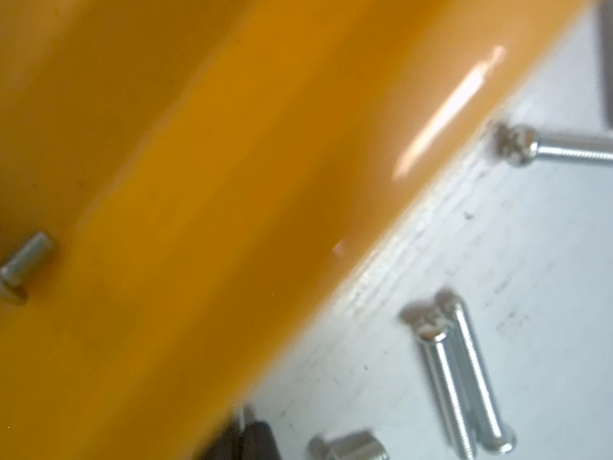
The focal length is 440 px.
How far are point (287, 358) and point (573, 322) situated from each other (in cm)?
6.3

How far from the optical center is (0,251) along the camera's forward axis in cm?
7.8

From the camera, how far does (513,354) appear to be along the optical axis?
10.7 centimetres

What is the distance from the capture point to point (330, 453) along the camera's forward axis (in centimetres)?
10.4

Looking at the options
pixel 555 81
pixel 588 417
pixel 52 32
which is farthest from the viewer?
pixel 588 417

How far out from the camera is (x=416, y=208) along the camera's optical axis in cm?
9.5

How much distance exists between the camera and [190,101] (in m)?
0.077

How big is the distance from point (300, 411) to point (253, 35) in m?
0.074

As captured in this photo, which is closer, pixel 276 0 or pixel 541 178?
pixel 276 0

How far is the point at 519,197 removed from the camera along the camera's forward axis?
9.9 centimetres

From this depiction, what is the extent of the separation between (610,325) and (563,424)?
24mm

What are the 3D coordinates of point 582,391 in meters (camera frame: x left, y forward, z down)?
(-0.060, 0.113, 0.033)

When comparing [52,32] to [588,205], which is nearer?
[52,32]

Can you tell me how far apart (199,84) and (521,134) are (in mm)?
64

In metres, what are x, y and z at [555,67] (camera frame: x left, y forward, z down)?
(-0.048, 0.093, -0.030)

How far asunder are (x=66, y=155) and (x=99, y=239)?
16mm

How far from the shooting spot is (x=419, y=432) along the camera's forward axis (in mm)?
107

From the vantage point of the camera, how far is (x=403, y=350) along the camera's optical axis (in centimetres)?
10.2

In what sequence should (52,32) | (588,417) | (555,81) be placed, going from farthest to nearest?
(588,417)
(555,81)
(52,32)

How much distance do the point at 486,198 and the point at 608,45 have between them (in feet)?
0.118

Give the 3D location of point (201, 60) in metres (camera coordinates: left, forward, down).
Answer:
(0.020, 0.077, -0.029)

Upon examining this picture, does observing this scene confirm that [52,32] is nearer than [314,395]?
Yes

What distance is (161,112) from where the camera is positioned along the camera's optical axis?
0.254ft
